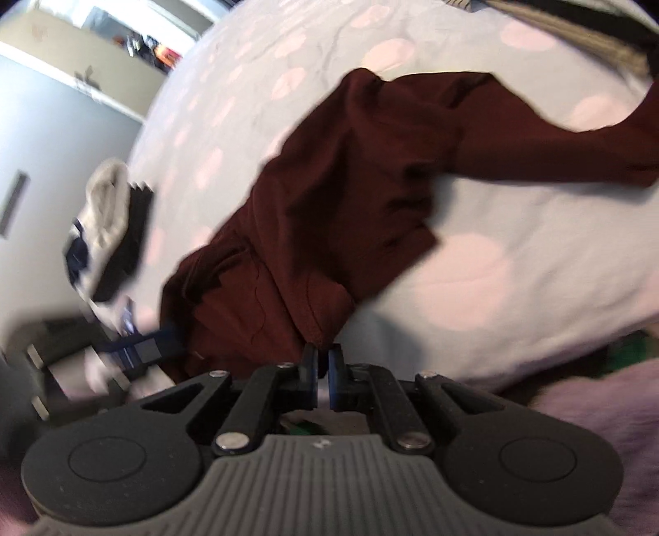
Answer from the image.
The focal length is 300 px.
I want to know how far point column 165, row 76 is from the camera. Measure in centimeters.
About 216.2 cm.
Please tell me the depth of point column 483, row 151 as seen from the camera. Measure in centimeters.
About 19.3 cm.
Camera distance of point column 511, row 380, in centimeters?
About 18.9 cm.
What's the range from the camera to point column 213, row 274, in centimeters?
About 21.9 cm.
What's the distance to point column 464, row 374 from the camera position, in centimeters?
About 19.6 cm.
